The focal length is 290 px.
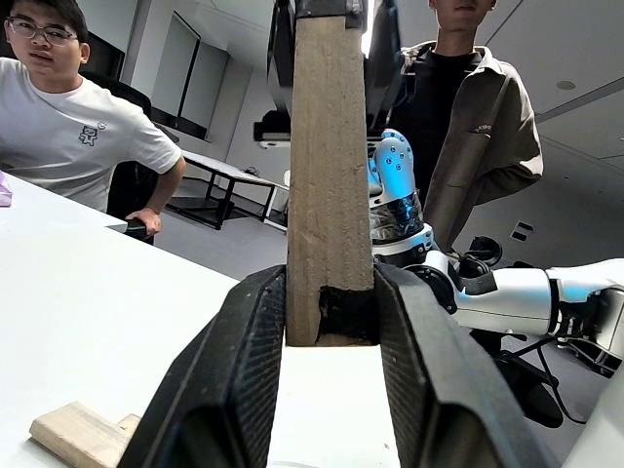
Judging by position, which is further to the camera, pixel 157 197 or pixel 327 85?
pixel 157 197

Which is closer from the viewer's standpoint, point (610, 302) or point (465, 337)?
point (465, 337)

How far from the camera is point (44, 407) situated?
0.882ft

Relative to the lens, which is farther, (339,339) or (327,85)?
(327,85)

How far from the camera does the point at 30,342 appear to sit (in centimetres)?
32.8

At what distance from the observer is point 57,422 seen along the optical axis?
0.258 meters

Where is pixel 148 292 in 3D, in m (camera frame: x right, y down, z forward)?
(-0.295, 0.068, 0.506)

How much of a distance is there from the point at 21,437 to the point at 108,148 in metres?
1.066

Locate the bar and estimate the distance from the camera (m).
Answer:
(331, 186), 0.098 m

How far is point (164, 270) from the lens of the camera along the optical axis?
23.59 inches

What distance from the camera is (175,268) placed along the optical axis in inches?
24.70

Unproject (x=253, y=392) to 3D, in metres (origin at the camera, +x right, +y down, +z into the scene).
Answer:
(-0.014, 0.028, 0.060)

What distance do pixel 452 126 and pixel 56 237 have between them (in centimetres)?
99.3

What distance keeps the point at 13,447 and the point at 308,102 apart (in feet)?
1.119

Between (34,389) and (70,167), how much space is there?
0.997 metres

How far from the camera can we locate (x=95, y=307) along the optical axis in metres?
0.422

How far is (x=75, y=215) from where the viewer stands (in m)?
0.690

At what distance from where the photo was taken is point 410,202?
303mm
